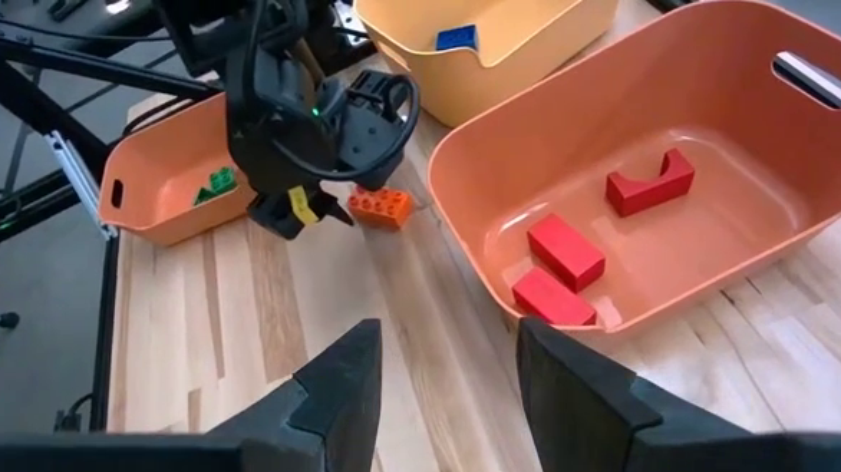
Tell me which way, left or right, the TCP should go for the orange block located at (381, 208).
left
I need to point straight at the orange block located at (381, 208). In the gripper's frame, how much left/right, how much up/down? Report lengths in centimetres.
left by 3.0 and down by 5.9
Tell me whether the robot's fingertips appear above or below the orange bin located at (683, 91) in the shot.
Below.
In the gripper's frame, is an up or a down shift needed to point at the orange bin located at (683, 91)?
up
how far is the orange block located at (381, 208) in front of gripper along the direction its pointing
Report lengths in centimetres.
36.6
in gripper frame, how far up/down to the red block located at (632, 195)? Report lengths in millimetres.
down by 27
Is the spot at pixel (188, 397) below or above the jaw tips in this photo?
Below.
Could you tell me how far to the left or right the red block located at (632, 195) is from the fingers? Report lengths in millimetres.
right by 184
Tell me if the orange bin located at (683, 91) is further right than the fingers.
Yes.
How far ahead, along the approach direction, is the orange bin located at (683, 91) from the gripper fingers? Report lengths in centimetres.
32.8
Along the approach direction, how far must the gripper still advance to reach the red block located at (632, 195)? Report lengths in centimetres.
28.5
